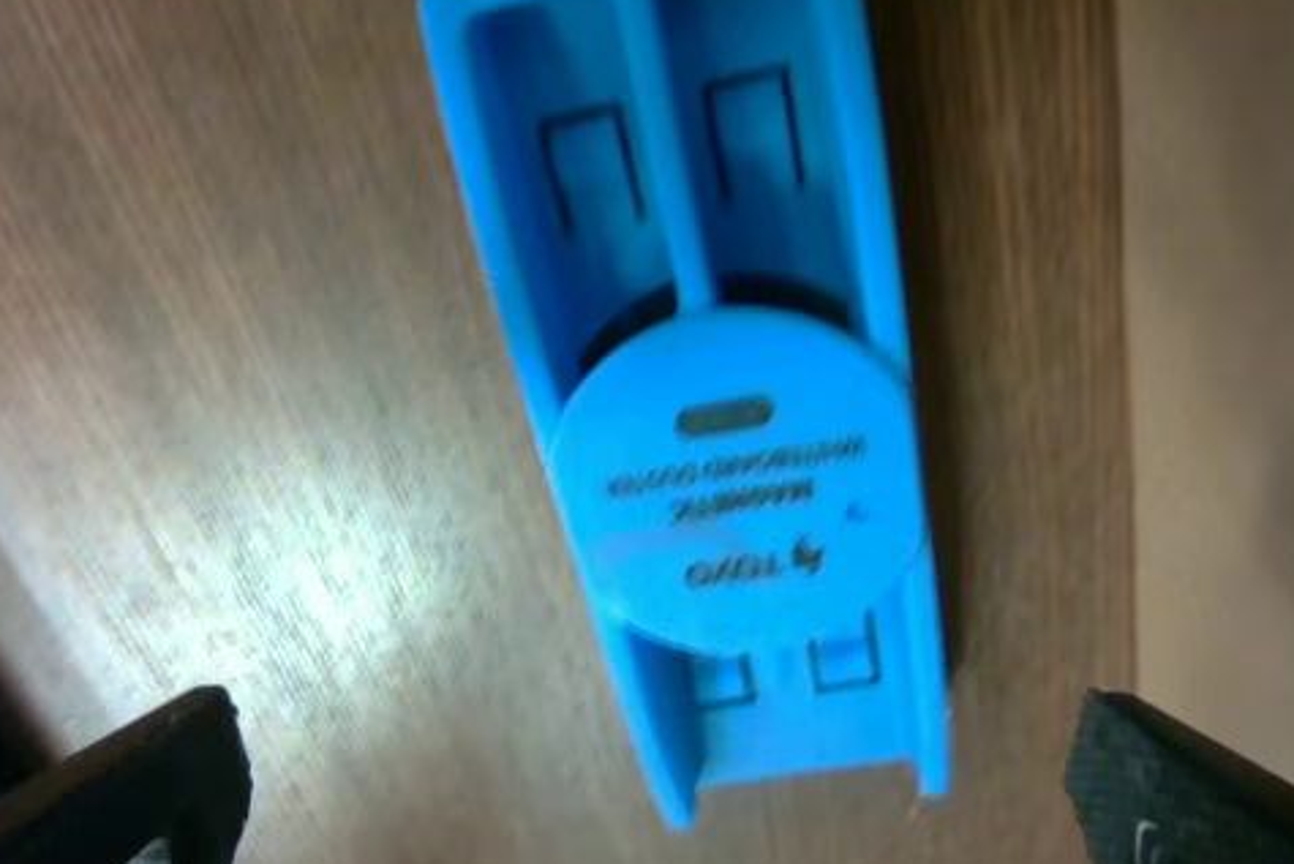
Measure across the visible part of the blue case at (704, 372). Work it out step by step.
Actual span ≈ 5.1 cm
Edge pixels: (526, 398), (906, 344)
Span in the image = √((906 − 526)² + (398 − 344)²) = 384 px
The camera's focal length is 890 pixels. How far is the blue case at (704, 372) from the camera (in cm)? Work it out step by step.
Distance from the camera = focal length × actual span ÷ span in the image = 890 × 5.1 ÷ 384 = 11.8 cm
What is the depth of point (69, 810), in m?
0.068
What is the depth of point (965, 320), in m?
0.141
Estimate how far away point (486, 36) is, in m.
0.110
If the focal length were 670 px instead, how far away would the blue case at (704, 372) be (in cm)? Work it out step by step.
Distance from the camera = focal length × actual span ÷ span in the image = 670 × 5.1 ÷ 384 = 8.9 cm
